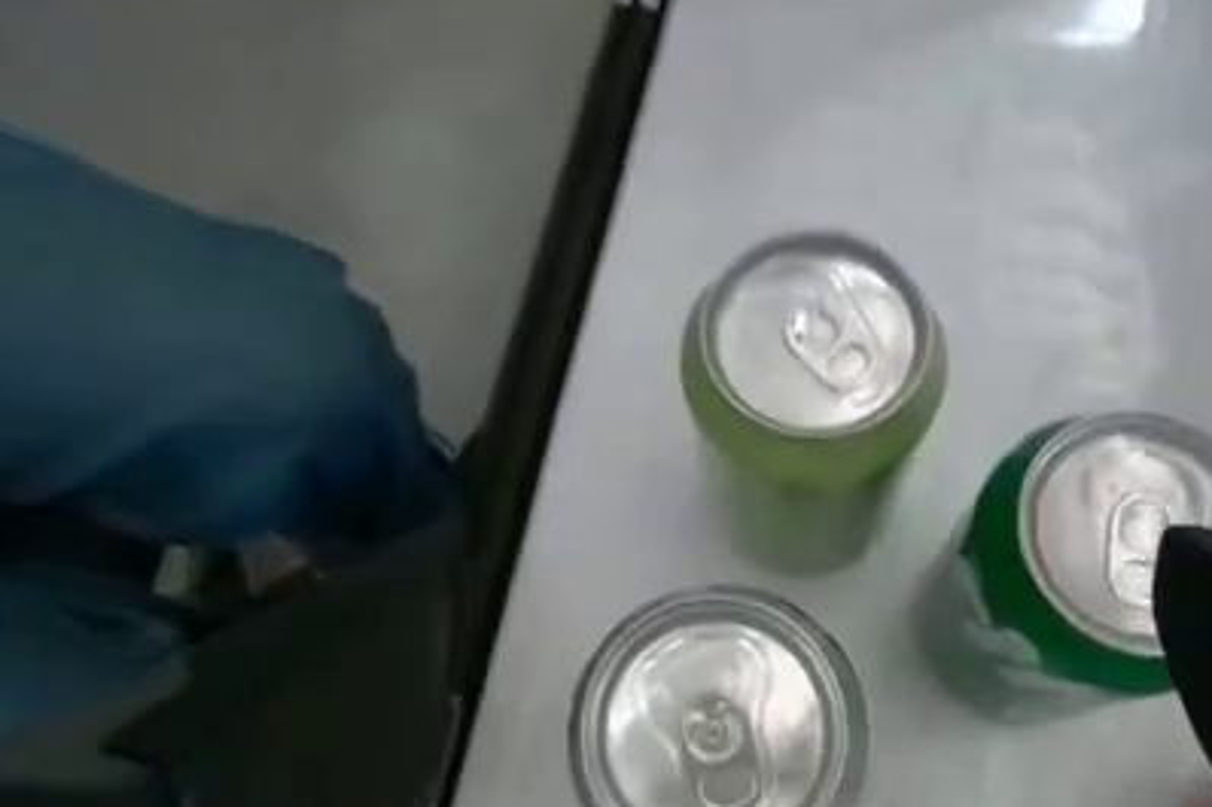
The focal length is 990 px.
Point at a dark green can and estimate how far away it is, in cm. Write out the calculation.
Location: (1073, 567)
Opposite edges: (1026, 670), (1177, 423)
Span in pixels = √((1177 − 1026)² + (670 − 423)²) = 289 px
Real span ≈ 6.5 cm
Depth = focal length × real span ÷ span in pixels = 990 × 6.5 ÷ 289 = 22.3 cm
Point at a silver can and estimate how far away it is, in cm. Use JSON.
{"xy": [720, 729], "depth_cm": 20.5}
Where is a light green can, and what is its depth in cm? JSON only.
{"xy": [811, 373], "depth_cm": 23.4}
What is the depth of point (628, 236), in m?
0.395
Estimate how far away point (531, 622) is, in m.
0.346
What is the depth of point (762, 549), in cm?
31.6
